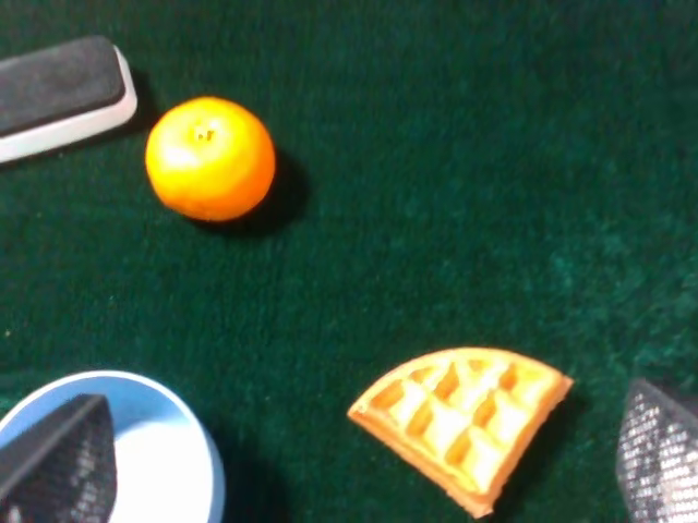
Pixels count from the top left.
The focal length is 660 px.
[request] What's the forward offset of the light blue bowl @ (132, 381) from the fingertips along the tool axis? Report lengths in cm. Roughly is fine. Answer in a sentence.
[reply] In the gripper's forward direction, the gap from the tips to the light blue bowl @ (132, 381) measures 18 centimeters.
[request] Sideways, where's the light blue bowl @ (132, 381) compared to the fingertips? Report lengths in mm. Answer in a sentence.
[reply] Lining my fingers up with the light blue bowl @ (132, 381) takes a sideways move of 109 millimeters to the left.
